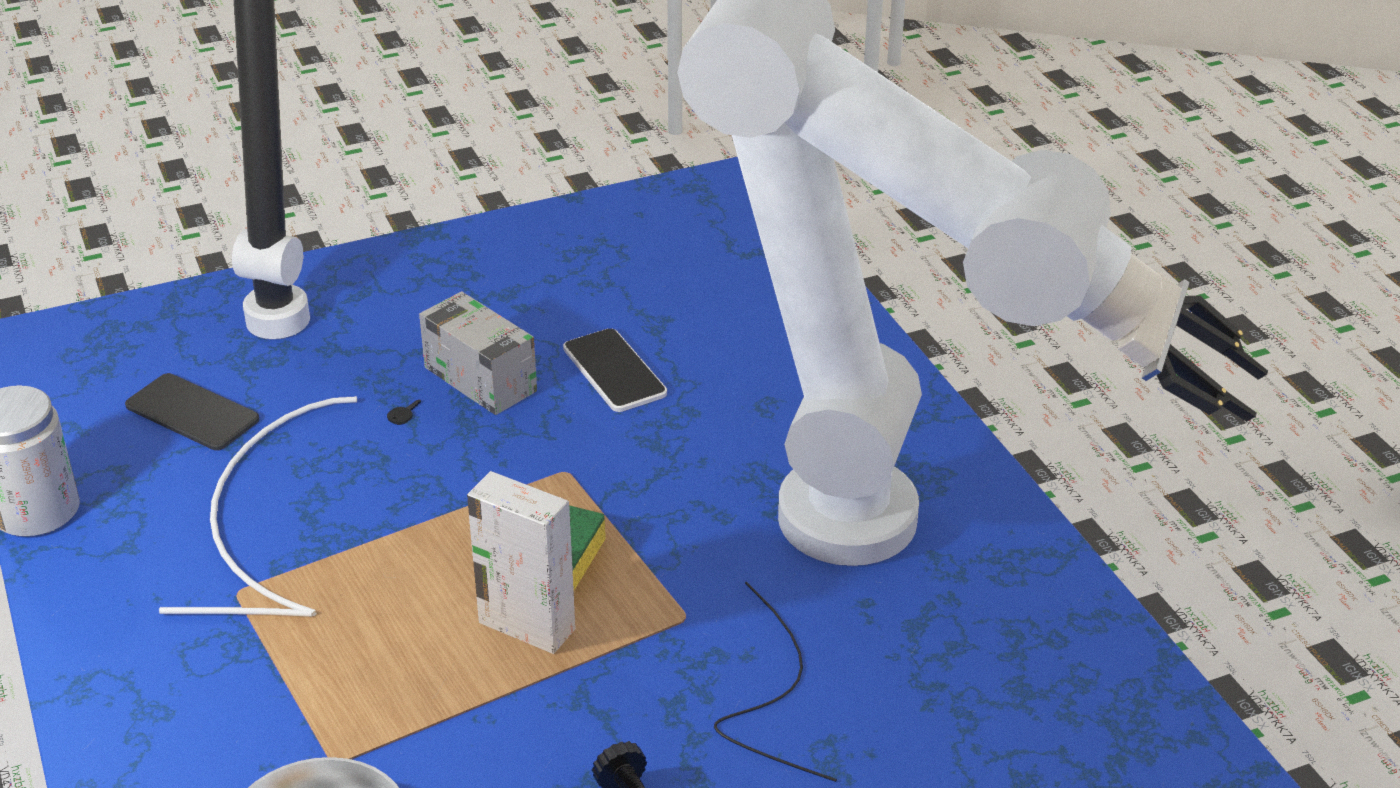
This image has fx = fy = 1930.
I want to know how far pixel <1031, 255> is from the camera. Answer in meters.
The range from the camera to pixel <1031, 255> is 1.65 m.
I want to know how far pixel <50, 669> is from the camera. Answer in meters.
The range from the camera to pixel <50, 669> is 1.83 m.
I want to know how far the box seen at <522, 561> is from the camera. Answer in meters.
The range from the camera to the box seen at <522, 561> is 1.79 m.
I want to know how far pixel <451, 114> is from the camera. Answer in meters.
The range from the camera to pixel <451, 114> is 3.87 m.
I want to know how far the phone seen at <615, 370> is from the camera. Answer in meters.
The range from the camera to the phone seen at <615, 370> is 2.19 m.
I want to know how far pixel <867, 546> is from the camera. Answer in meters.
The range from the camera to pixel <867, 546> is 1.93 m.
